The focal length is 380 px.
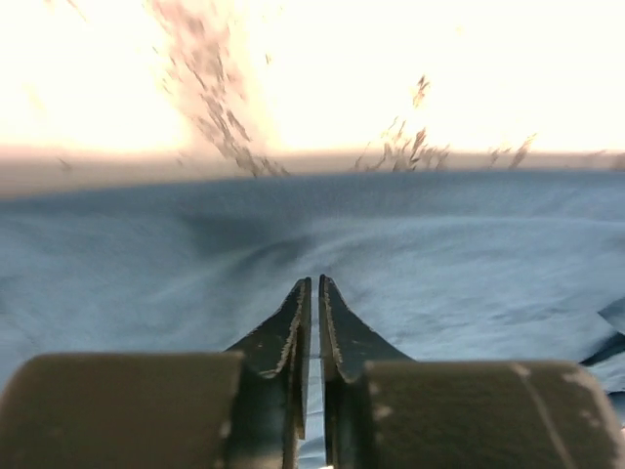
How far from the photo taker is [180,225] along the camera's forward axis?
5.13 inches

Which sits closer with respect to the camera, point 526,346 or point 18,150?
point 18,150

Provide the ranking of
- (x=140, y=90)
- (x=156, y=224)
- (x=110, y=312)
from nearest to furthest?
1. (x=140, y=90)
2. (x=156, y=224)
3. (x=110, y=312)

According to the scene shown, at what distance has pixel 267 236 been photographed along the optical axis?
0.476 ft

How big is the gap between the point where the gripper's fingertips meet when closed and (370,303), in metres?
0.056

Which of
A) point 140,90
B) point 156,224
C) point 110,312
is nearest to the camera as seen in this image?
point 140,90

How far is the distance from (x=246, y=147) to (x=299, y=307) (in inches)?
2.05

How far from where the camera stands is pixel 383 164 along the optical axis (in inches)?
5.44

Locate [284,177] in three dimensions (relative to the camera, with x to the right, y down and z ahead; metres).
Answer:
(-0.011, -0.020, 0.131)

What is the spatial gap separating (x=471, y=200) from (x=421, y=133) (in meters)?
0.042

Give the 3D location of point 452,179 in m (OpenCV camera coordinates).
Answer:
(0.052, -0.022, 0.148)

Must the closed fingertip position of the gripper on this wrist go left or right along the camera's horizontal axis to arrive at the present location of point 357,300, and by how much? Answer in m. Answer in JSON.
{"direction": "right", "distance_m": 0.022}

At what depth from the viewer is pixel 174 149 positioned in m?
0.114

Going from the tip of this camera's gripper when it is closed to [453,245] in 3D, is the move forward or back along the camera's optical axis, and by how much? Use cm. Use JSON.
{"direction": "forward", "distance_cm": 2.6}

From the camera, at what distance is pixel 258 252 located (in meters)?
0.150

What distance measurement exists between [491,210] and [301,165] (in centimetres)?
8.8

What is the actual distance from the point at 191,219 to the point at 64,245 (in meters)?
0.042

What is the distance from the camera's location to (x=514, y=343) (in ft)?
0.898

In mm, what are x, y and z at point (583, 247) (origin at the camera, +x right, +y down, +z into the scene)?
(140, 6, 199)

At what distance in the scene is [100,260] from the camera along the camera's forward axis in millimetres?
133

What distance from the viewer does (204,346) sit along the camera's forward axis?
185mm

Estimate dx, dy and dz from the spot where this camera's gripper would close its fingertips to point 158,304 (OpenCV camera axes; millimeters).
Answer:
(-63, 9, 7)

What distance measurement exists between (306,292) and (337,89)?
0.212 feet

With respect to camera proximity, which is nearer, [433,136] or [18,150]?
[18,150]

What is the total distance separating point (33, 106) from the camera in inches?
3.79

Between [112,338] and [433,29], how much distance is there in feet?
0.556
